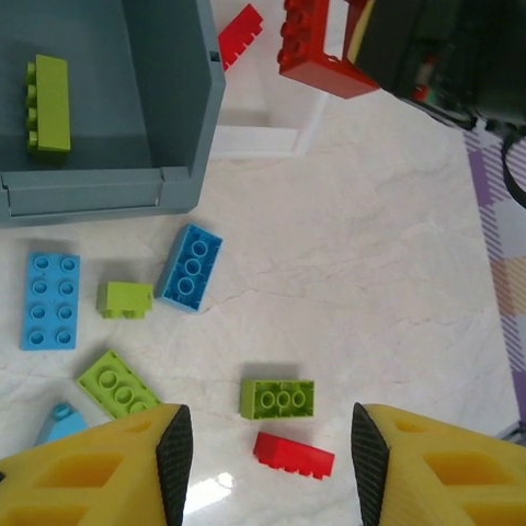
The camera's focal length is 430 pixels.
To set a block down between the lime green brick located at (266, 399) and the blue lego located at (181, 285) in the image, which side of the blue lego located at (181, 285) should it go on, right or left? Format: JSON
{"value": "right"}
Suppose someone mistakenly exchanged the positions of the blue lego located at (181, 285) and the lime green brick located at (266, 399). Would the lime green brick located at (266, 399) end up on the right or left of the blue lego located at (181, 285) from this camera's view? Format: JSON
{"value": "left"}
Calling sorted(objects, key=lambda o: o.y) on pixel coordinates with y pointing down, which is first, the blue lego located at (181, 285) or the lime green brick located at (266, 399)? Format: JSON
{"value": "the blue lego"}
